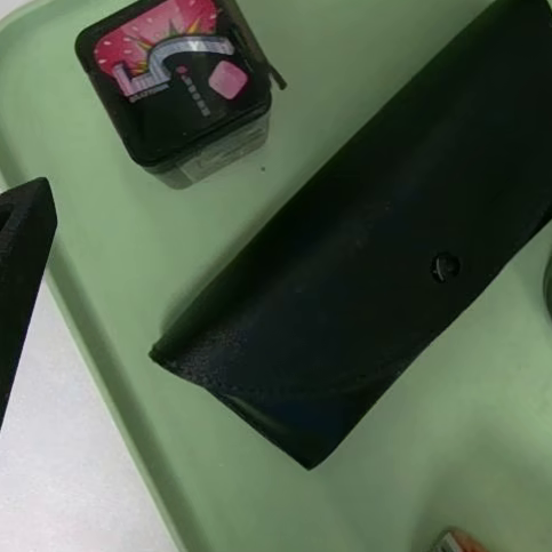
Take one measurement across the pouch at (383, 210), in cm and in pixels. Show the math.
True size ≈ 6.7 cm
Edge pixels: (329, 159), (475, 299)
Size in the image = √((475 − 329)² + (299 − 159)²) = 202 px
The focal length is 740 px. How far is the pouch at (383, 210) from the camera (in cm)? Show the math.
Depth = focal length × true size ÷ size in the image = 740 × 6.7 ÷ 202 = 24.5 cm
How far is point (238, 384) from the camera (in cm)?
23.7
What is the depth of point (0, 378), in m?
0.096
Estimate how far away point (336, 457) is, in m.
0.272
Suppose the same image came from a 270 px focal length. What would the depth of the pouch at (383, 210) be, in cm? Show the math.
Depth = focal length × true size ÷ size in the image = 270 × 6.7 ÷ 202 = 9.0 cm
